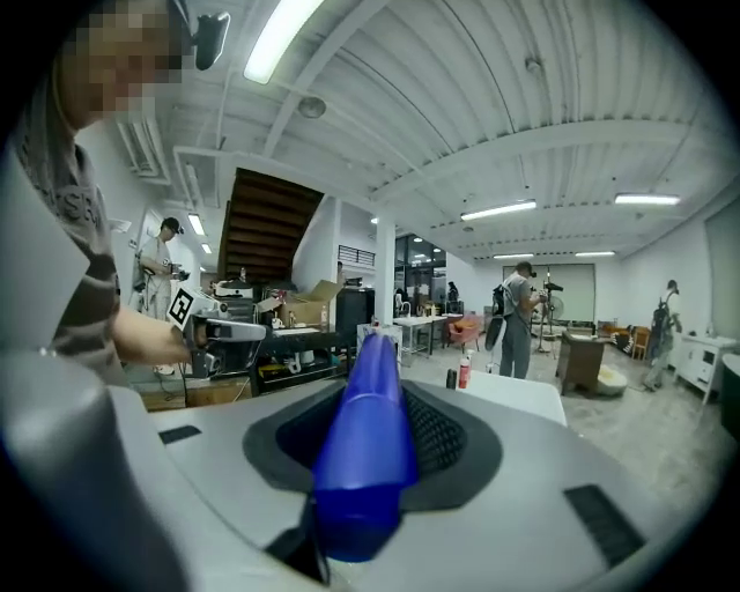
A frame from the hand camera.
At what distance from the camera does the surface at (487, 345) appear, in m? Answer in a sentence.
The surface at (487, 345) has a depth from the camera of 1.949 m.

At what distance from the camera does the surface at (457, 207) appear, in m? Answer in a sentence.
The surface at (457, 207) has a depth from the camera of 2.822 m.

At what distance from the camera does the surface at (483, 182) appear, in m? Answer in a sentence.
The surface at (483, 182) has a depth from the camera of 1.981 m.

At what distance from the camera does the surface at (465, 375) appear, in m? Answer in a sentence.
The surface at (465, 375) has a depth from the camera of 1.080 m.

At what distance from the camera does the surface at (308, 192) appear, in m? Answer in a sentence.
The surface at (308, 192) has a depth from the camera of 2.244 m.

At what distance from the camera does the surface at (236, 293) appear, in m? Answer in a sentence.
The surface at (236, 293) has a depth from the camera of 2.010 m.

